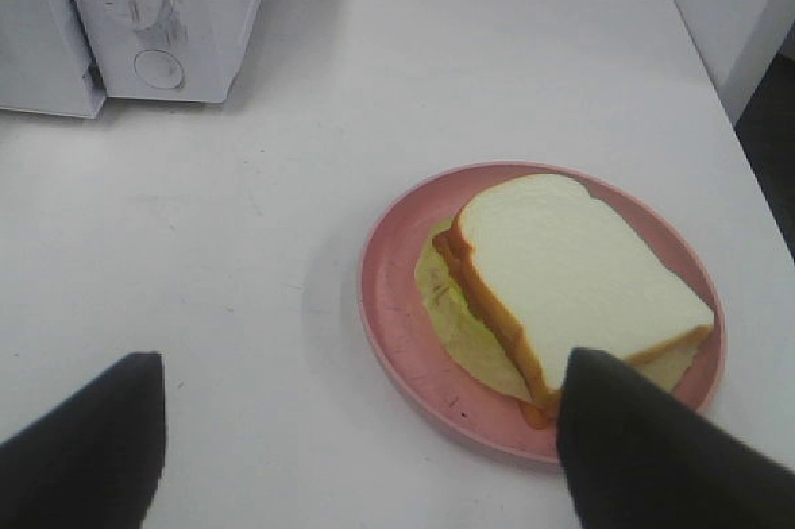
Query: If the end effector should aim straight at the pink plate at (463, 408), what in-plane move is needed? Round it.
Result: The end effector points straight at the pink plate at (463, 408) after shifting 0.06 m right and 0.16 m down.
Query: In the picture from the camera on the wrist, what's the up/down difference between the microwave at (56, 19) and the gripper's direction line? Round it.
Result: In the gripper's frame, the microwave at (56, 19)'s up/down displacement from the approach line is 0.04 m up.
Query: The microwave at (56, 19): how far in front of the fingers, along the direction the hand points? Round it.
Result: The microwave at (56, 19) lies ahead of the gripper tips, along the gripper axis, by 0.40 m.
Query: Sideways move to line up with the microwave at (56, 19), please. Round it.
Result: Measured left/right from the fingertips, the microwave at (56, 19) sits 0.20 m left.
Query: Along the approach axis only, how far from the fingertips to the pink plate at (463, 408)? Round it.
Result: The approach-axis offset between the TCP and the pink plate at (463, 408) is 0.21 m.
